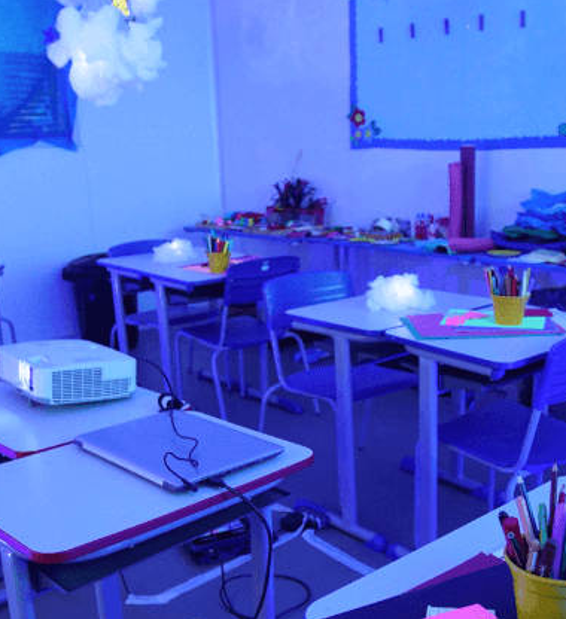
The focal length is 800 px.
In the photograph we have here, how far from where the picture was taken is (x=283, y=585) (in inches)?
95.4

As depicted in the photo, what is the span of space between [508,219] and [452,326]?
6.95ft

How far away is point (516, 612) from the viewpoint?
0.96 m

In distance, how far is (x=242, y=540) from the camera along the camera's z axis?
2.70 metres

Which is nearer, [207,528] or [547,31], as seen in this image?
[207,528]

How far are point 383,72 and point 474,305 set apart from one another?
8.41 ft

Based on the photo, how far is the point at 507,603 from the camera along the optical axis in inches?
38.9

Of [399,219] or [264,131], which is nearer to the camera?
[399,219]

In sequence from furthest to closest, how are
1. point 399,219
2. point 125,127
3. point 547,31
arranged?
point 125,127
point 399,219
point 547,31

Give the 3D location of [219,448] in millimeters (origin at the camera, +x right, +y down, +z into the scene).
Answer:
(-115, 258, 1470)

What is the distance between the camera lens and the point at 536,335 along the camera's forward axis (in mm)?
2319

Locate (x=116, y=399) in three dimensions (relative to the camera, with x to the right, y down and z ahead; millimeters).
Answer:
(-386, 214, 1894)

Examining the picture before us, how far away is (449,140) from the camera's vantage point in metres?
4.57

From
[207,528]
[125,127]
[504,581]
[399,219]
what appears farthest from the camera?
[125,127]

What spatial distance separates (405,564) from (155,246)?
12.1 feet

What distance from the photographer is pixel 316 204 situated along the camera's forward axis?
17.6ft

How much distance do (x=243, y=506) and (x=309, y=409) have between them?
103 inches

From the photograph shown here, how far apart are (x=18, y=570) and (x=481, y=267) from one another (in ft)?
11.2

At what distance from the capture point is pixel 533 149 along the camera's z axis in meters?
4.15

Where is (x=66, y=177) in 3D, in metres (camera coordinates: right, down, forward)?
(-1.48, -0.89, 5.73)

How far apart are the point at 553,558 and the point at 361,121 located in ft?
14.7

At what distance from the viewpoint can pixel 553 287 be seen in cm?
378

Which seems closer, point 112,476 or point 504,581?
point 504,581
